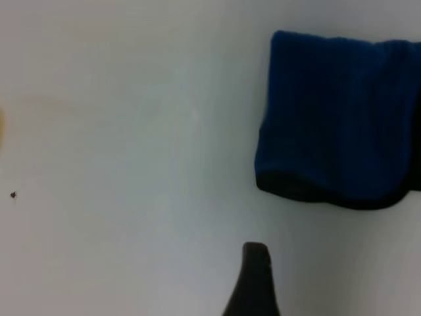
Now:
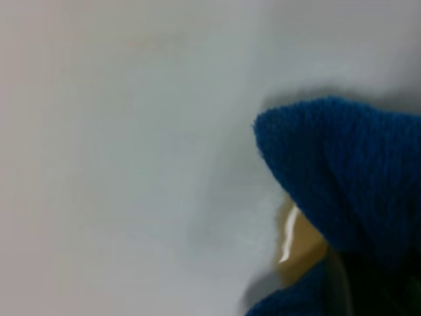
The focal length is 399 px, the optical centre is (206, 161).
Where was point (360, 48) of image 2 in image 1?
out of view
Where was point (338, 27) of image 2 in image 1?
out of view
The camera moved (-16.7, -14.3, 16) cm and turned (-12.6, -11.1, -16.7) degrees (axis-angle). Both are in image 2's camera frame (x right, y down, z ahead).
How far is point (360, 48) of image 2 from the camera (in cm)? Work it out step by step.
Match in image 1: out of view, so can't triangulate
Depth ≈ 12.2 cm
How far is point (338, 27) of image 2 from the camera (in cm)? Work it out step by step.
Match in image 1: out of view, so can't triangulate
Depth ≈ 12.2 cm
